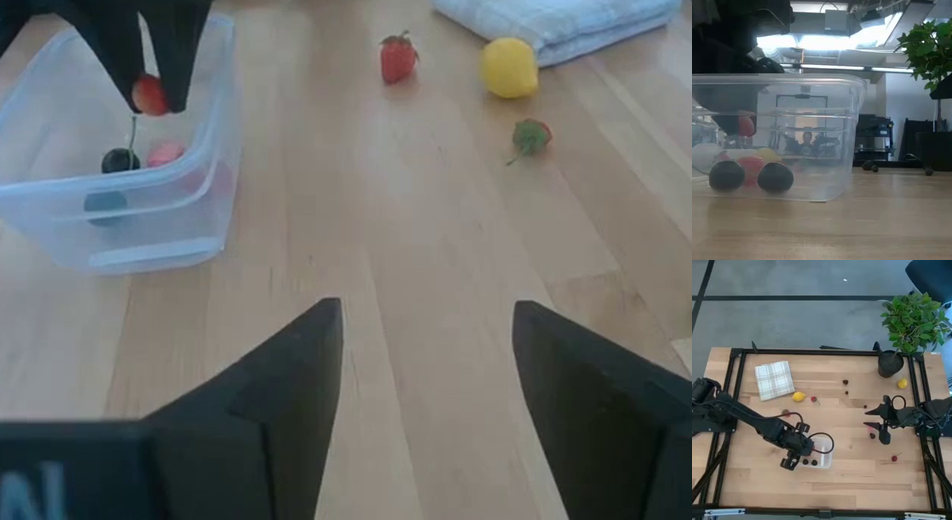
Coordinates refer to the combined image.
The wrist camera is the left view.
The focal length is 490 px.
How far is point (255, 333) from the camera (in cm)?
24.7
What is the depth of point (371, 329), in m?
0.24
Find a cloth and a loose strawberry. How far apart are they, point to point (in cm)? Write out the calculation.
Cloth: pixel (558, 9), depth: about 39.8 cm
Loose strawberry: pixel (398, 57), depth: about 39.5 cm
Offset across the image: about 13.9 cm
Depth offset = 39.8 - 39.5 = 0.3 cm
Total distance = sqrt(offset across the image^2 + depth offset^2) = sqrt(13.9^2 + 0.3^2) = 13.9 cm
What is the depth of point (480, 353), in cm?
23.3
